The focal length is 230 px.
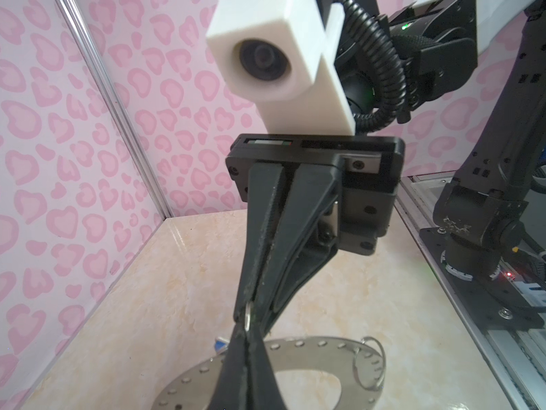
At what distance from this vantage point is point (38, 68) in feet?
1.493

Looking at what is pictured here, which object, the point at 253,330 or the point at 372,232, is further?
the point at 372,232

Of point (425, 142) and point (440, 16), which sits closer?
point (440, 16)

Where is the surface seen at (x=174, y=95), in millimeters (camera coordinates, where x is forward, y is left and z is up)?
(634, 288, 298)

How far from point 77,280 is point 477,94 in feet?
3.381

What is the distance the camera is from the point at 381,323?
38.0 cm

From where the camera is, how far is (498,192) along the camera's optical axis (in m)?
0.322

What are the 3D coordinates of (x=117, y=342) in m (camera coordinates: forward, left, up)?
(0.420, 0.307, -0.255)

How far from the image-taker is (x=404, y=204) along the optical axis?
0.605m

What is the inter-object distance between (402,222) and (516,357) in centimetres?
27.2

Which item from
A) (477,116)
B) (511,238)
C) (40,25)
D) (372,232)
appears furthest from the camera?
(477,116)

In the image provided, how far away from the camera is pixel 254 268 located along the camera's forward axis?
11.0cm

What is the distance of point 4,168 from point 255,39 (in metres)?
0.595

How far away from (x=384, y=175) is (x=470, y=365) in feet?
1.112

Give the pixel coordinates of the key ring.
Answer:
[315,350]

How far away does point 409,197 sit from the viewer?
625mm

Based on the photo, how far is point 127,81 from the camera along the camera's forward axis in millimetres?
621

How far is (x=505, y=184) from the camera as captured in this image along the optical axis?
1.028 feet
